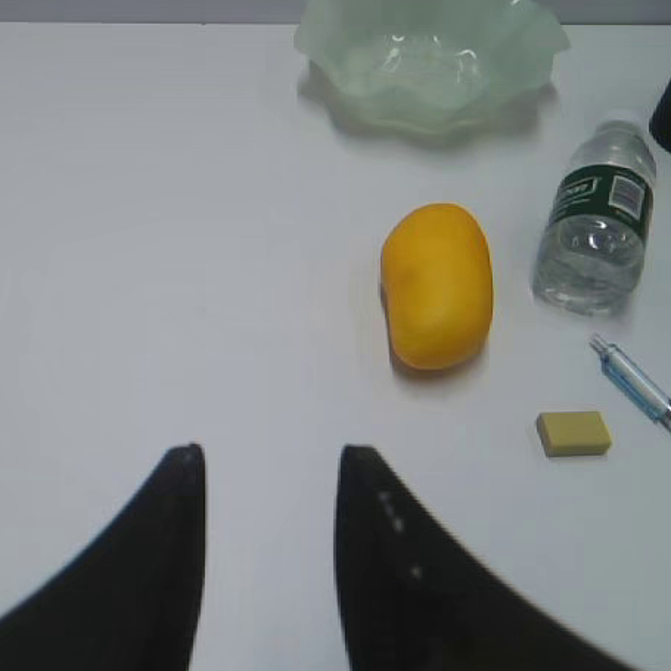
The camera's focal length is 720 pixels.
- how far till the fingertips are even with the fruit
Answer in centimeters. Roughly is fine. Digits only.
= 30
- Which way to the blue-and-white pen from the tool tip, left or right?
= right
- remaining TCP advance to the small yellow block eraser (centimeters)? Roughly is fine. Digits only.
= 24
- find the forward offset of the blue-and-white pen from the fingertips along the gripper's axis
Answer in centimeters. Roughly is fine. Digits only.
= 28
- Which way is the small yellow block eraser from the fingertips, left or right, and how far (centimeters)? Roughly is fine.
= 16 right
